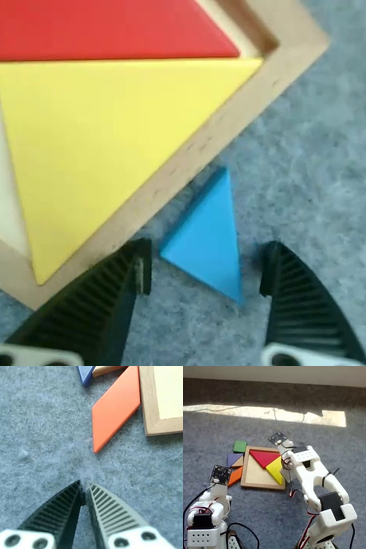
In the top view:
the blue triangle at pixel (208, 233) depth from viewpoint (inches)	4.1
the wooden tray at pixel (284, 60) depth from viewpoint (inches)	3.4
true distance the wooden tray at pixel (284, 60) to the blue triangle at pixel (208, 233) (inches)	2.0
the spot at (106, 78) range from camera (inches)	3.4
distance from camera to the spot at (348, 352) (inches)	3.0
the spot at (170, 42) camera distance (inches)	3.3
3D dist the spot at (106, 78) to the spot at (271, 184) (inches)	2.3
